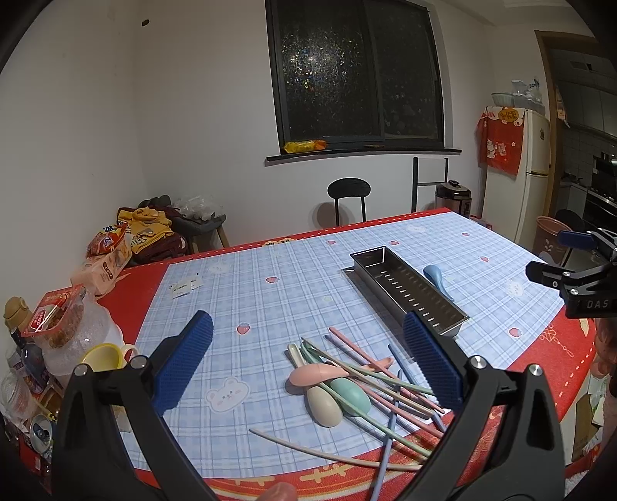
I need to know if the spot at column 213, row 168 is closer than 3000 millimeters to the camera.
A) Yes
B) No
A) Yes

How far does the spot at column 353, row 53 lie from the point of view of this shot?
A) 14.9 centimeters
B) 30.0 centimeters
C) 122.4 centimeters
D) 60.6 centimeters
C) 122.4 centimeters

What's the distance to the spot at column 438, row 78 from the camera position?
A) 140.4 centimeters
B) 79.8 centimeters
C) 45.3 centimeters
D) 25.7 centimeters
A) 140.4 centimeters

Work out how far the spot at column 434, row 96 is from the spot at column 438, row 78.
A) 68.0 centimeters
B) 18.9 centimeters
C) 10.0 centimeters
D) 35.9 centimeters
B) 18.9 centimeters

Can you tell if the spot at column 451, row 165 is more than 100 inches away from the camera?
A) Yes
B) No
B) No

